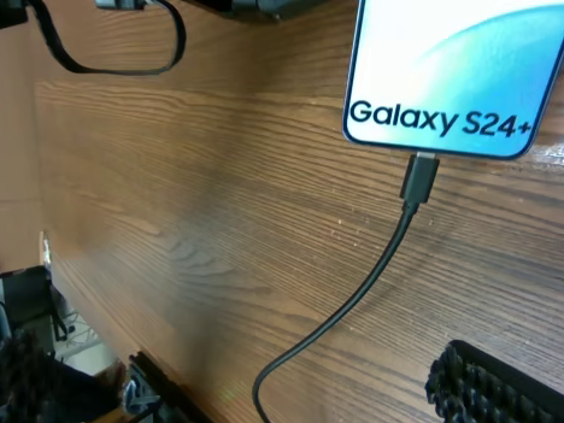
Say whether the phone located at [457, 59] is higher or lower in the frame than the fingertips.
The phone located at [457, 59] is higher in the frame.
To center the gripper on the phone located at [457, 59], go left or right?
Right!
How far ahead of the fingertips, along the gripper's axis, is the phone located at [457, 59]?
89 mm from the fingertips.
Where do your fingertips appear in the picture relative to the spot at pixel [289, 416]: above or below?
In the picture, the fingertips are above the spot at pixel [289, 416].
